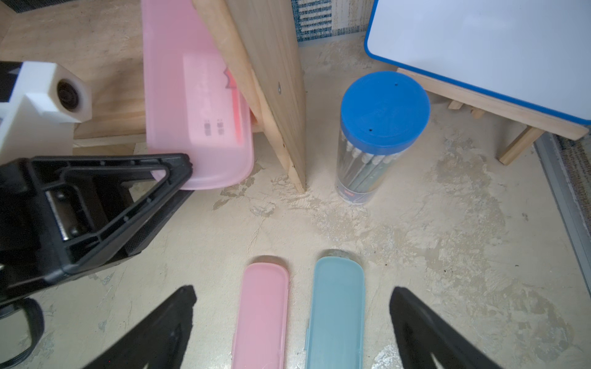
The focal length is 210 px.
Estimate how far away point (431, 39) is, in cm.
27.6
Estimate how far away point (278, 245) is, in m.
0.354
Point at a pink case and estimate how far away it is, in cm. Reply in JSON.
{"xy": [259, 336], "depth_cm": 31.8}
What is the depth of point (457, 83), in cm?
28.8
